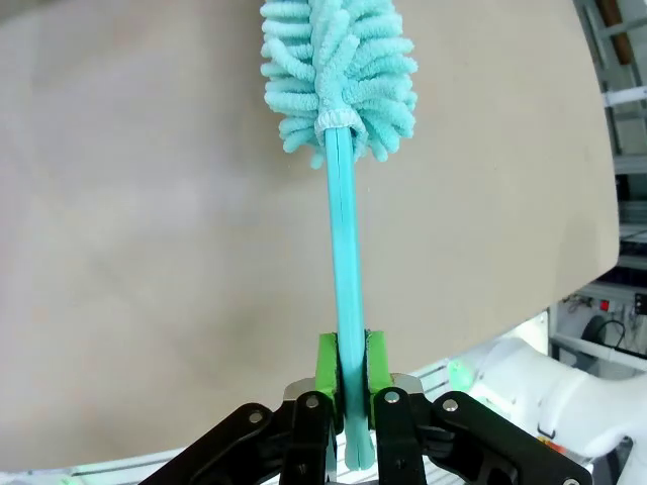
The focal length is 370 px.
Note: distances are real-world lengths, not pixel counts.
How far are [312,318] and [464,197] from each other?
0.187 metres

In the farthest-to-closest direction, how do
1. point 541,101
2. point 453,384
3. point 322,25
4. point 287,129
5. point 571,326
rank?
point 571,326 > point 453,384 > point 541,101 > point 287,129 > point 322,25

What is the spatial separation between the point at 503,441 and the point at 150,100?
0.294m

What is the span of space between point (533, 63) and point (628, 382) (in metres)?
0.425

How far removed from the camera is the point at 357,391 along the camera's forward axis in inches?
4.95

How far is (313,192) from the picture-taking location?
11.49 inches

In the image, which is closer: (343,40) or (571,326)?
(343,40)

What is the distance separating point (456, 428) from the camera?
0.291ft

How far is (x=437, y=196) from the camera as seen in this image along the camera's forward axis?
0.331 meters

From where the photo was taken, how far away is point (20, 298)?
0.218 meters

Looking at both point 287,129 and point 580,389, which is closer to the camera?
point 287,129

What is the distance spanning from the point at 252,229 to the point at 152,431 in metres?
0.195

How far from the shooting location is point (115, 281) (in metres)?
0.246

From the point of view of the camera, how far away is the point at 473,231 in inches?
13.77

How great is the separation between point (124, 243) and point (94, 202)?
0.040 metres

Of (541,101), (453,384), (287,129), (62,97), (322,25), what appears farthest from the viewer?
(453,384)

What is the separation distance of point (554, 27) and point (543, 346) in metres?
0.540

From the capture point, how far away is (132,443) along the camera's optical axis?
0.840ft

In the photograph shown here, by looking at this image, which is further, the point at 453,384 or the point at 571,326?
the point at 571,326

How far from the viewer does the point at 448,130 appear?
1.082ft

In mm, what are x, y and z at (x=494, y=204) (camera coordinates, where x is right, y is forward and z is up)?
(175, 357, 47)

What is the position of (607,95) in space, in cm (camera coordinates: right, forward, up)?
(125.0, 119.6, 68.8)

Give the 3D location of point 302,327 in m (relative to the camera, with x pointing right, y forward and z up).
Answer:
(-0.021, 0.299, -0.065)
